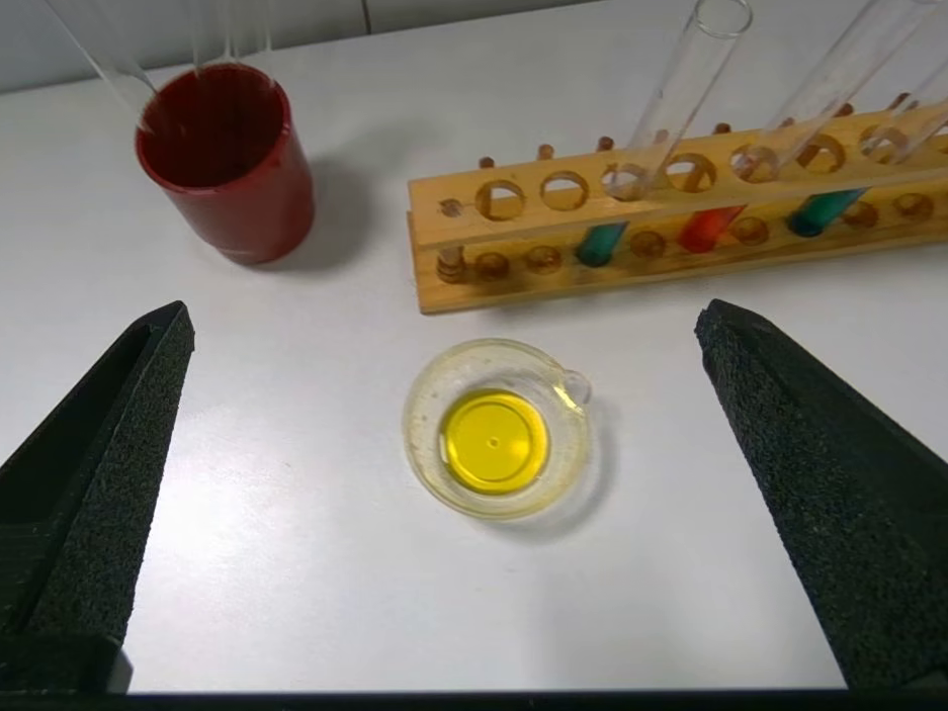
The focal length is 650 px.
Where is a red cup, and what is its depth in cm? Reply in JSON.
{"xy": [217, 143], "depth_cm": 37.9}
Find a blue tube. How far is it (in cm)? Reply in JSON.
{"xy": [824, 206], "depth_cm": 33.8}
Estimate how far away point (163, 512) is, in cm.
36.0
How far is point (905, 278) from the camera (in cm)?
36.9
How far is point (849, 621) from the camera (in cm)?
8.1
